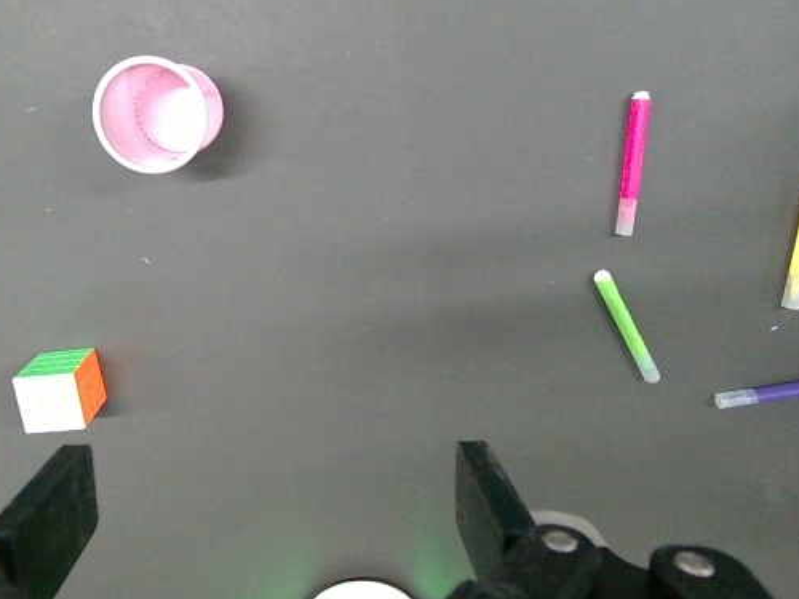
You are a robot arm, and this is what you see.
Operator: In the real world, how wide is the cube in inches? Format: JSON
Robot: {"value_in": 3.3}
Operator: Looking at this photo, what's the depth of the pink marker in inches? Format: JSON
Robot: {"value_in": 22.4}
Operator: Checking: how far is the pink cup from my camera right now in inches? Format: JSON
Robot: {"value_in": 22.4}
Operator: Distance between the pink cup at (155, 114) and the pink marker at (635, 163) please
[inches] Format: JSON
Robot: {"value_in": 17.5}
